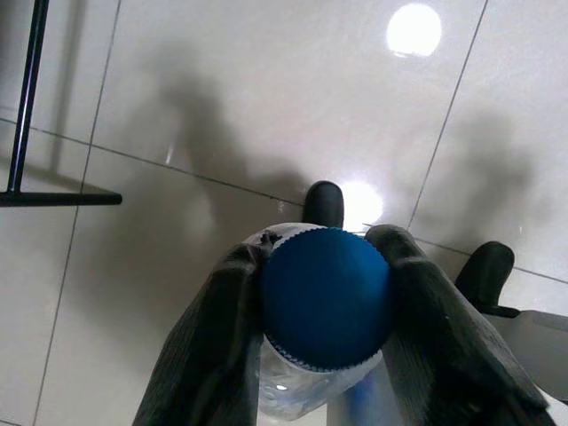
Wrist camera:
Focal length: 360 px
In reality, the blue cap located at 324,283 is 2.6 centimeters wide.
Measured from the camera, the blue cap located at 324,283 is 7.3 centimeters away.
